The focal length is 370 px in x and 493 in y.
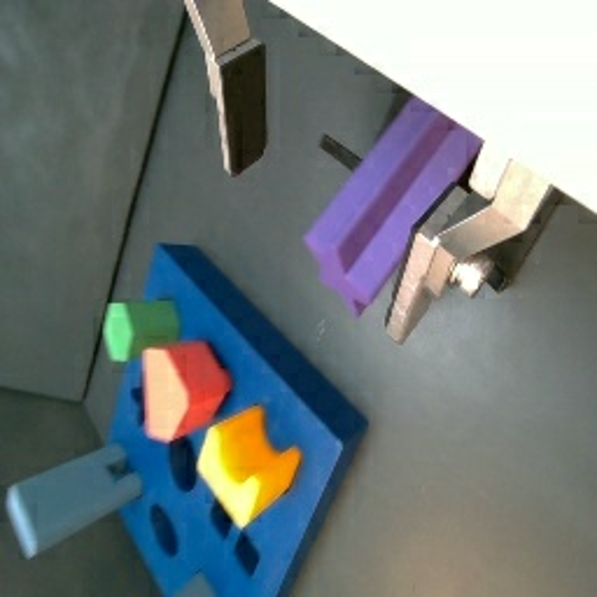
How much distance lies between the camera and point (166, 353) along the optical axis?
0.28 metres

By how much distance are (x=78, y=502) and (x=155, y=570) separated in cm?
9.8

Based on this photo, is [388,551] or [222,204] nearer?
[388,551]

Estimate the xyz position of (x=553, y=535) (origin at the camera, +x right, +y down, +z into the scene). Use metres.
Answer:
(0.166, 0.111, 0.229)

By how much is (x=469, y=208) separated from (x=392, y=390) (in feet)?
0.66

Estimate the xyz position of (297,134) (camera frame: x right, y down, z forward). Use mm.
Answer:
(5, -111, 322)

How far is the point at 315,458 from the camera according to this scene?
0.27 meters

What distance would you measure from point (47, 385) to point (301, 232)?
421 mm

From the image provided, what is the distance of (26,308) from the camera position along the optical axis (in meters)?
0.47

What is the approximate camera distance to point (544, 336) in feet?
0.75

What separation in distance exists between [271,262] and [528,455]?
0.23 meters

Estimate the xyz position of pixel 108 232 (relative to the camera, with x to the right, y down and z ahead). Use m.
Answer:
(-0.228, -0.065, 0.453)

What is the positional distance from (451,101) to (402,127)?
13.3cm

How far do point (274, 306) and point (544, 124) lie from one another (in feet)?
0.94

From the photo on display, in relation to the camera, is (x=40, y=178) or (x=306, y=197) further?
(x=40, y=178)

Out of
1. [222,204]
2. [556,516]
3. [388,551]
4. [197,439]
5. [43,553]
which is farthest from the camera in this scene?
[43,553]

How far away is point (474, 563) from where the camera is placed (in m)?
0.26

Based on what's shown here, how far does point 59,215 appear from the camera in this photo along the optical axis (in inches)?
17.09

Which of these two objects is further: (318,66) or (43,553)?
(43,553)

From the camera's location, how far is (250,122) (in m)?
0.14

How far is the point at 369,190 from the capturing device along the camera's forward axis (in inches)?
7.05

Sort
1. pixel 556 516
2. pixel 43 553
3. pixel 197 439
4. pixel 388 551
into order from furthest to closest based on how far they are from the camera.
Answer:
pixel 43 553
pixel 197 439
pixel 388 551
pixel 556 516

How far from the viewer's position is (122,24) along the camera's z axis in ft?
1.24
